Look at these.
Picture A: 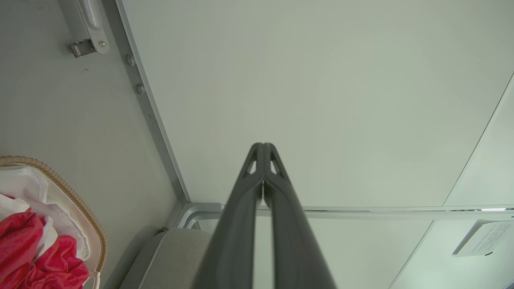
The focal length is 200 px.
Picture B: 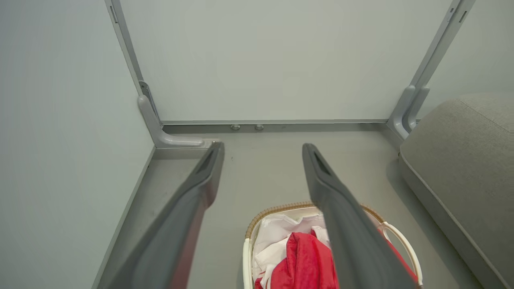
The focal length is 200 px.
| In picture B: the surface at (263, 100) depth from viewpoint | 72.1 cm |
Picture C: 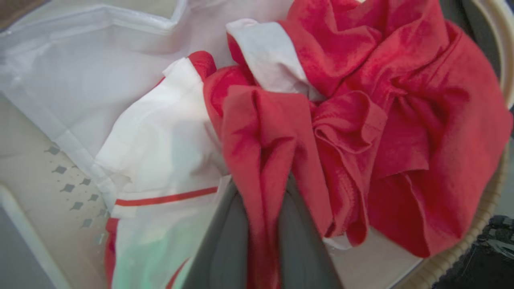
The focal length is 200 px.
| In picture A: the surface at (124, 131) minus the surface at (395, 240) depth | -30.4 cm |
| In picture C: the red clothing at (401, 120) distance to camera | 13.2 cm |
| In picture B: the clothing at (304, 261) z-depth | 32.2 cm |
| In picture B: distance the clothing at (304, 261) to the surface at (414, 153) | 47.9 cm |
